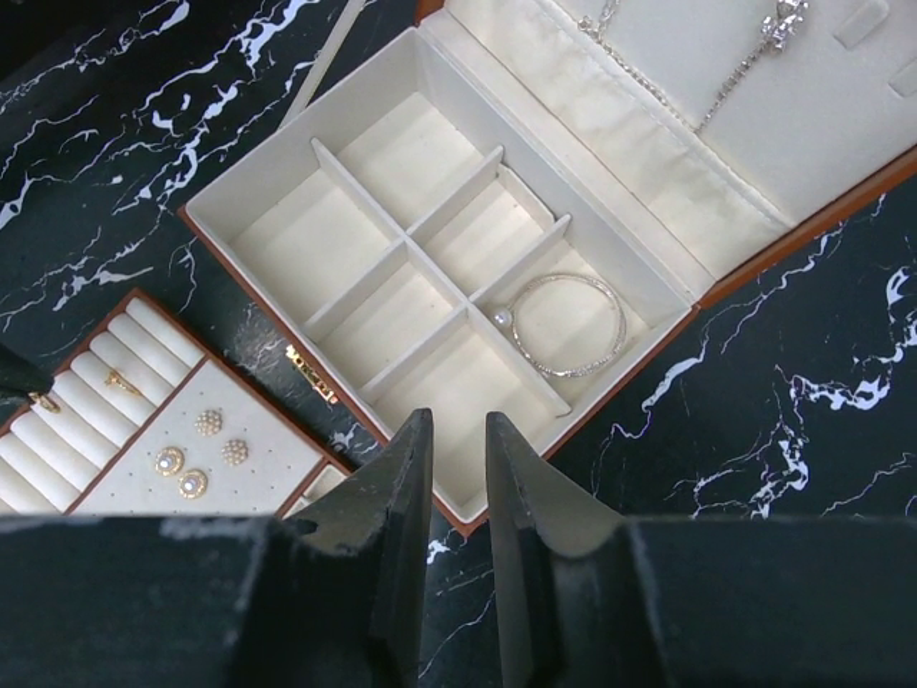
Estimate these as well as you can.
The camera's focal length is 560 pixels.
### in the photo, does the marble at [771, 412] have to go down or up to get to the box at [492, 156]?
up

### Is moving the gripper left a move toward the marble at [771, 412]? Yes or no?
no

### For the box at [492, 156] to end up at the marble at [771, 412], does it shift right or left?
right

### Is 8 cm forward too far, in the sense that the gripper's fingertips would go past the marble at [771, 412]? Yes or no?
no

